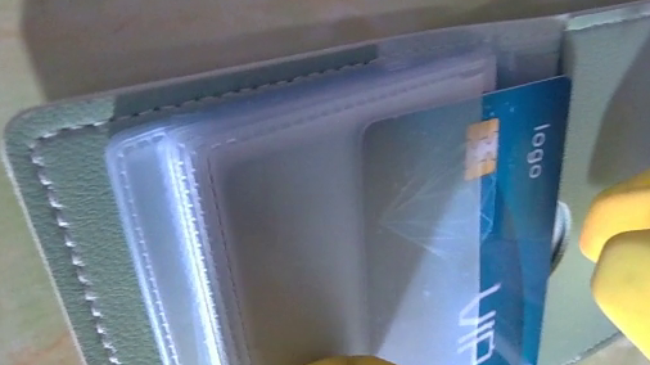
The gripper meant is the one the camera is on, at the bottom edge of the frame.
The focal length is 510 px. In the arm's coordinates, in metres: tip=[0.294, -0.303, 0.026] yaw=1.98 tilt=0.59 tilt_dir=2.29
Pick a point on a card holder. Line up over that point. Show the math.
Card holder: at (633, 59)
Where the gripper would land: (350, 351)
Error right in the picture: about 0.077 m
Error up in the picture: about 0.051 m
Picture right, in the arm's axes = (cos(yaw), sin(yaw)) = (cos(1.98), sin(1.98)) = (-0.398, 0.917)
Picture up, in the arm's axes = (-sin(yaw), cos(yaw)) = (-0.917, -0.398)
Move = error right * picture right + error up * picture up = 0.077 * (-0.398, 0.917) + 0.051 * (-0.917, -0.398) = (-0.077, 0.050) m
New position = tip + move = (0.294, -0.303) + (-0.077, 0.050) = (0.217, -0.253) m
Distance to move = sqrt((-0.077)^2 + 0.050^2) = 0.092 m
Lined up before the move (within 0.02 m)? 0.092 >= 0.02, so no
